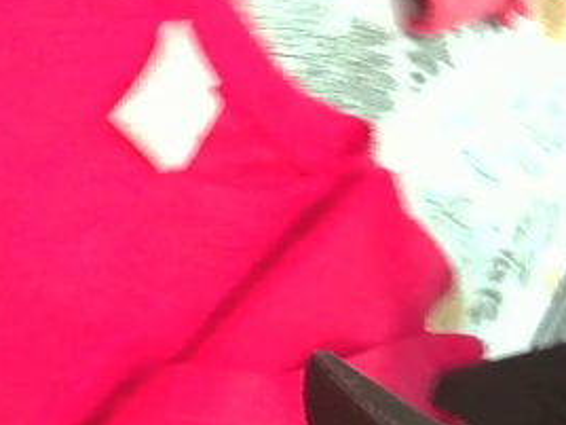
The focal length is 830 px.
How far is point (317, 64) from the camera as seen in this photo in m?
0.311

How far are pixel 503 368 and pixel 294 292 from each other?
82 mm

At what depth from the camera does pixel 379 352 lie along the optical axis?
303 millimetres

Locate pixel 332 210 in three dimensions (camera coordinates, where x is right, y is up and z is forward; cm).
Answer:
(1.6, 0.0, 29.7)

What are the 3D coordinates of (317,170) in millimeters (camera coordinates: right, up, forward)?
(11, 15, 302)

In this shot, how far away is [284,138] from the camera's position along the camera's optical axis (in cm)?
29.3

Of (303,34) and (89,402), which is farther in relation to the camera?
(303,34)

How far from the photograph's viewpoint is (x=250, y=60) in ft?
0.920

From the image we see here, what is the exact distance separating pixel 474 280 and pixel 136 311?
207mm

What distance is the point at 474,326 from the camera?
0.402 metres

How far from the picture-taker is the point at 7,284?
206 millimetres

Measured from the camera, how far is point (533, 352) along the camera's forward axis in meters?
0.301

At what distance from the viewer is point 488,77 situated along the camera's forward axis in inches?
16.01

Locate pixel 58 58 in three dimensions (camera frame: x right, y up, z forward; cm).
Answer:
(-6.0, 4.2, 21.9)

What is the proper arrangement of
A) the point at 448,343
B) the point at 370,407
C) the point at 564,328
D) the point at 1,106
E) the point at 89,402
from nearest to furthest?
the point at 370,407, the point at 1,106, the point at 89,402, the point at 448,343, the point at 564,328

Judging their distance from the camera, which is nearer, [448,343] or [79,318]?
[79,318]

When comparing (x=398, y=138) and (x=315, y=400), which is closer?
(x=315, y=400)

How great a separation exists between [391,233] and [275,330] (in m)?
0.064

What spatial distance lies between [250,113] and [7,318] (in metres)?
0.112

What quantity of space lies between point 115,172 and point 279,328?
81 millimetres

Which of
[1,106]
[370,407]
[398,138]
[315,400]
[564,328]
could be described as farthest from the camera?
[564,328]

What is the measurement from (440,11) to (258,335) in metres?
0.153

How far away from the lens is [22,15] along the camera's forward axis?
210mm
